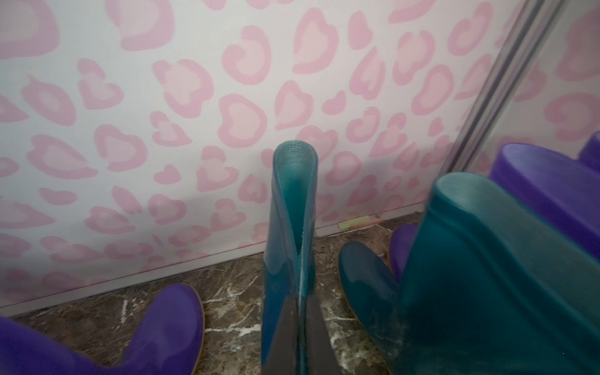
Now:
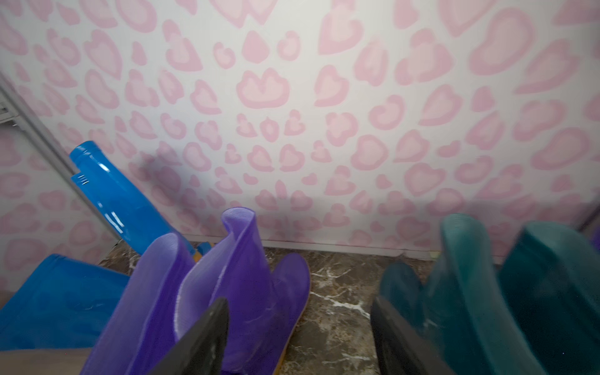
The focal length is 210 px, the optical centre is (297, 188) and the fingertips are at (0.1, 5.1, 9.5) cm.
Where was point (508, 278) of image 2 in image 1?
[423, 260]
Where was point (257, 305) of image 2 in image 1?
out of view
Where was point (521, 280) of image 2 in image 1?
[439, 262]
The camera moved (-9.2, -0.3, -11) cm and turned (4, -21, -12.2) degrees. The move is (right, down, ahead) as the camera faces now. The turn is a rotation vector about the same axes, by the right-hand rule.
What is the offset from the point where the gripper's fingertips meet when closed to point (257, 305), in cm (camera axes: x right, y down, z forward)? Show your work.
In image 1: out of view, so can't triangulate
Estimated depth ~ 28.0 cm
Right of the camera ~ -5.3 cm
Down from the camera ~ 14.6 cm
From the fingertips = (right, down, depth) - fingertips = (-5.3, 14.6, 28.0) - (0.1, 5.1, 9.5) = (-5.4, 9.5, 18.5) cm
If I closed now, would that point be between the fingertips? no
